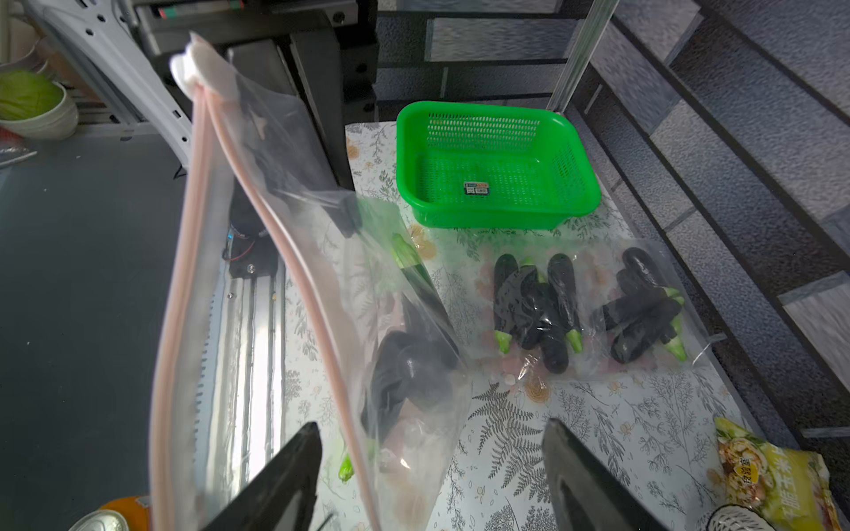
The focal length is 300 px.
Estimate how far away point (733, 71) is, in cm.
47.1
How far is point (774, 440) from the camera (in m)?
0.480
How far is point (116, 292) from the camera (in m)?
0.465
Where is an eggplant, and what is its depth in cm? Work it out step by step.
Location: (644, 330)
Edge pixels: (614, 359), (675, 301)
Span in pixels = √((675 - 614)² + (359 - 301)²) = 84 px
Real span ≈ 14.5 cm
Distance = focal length × real span / span in pixels = 300 × 14.5 / 84 = 51.8 cm
